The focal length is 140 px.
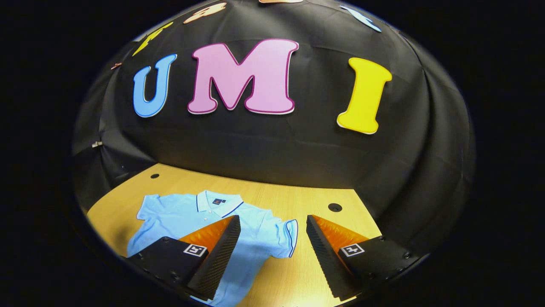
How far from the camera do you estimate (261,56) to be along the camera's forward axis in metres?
0.30

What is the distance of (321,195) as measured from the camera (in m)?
0.48

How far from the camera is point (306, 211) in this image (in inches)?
15.87

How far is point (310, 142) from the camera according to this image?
43.1 cm

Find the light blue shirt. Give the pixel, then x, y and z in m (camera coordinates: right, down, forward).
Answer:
(179, 215), at (-0.300, 0.211, 0.320)

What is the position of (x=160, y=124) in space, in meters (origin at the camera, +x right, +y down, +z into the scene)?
(-0.485, -0.157, 0.420)

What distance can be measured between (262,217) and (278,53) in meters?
0.55

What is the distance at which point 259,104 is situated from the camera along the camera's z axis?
0.37 m

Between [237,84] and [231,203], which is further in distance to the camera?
[231,203]

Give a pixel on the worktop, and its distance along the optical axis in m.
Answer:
(294,200), 0.460 m

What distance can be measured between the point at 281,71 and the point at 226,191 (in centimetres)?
50.1

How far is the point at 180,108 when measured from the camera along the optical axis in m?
0.38

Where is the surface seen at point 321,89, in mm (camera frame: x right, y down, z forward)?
(142, -225, 339)

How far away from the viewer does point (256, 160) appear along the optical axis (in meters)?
0.50

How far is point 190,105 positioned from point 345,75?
515mm

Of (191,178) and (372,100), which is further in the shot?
(191,178)

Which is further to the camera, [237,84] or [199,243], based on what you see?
[237,84]

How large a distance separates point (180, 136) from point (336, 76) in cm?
60.6

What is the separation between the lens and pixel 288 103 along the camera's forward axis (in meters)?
0.37
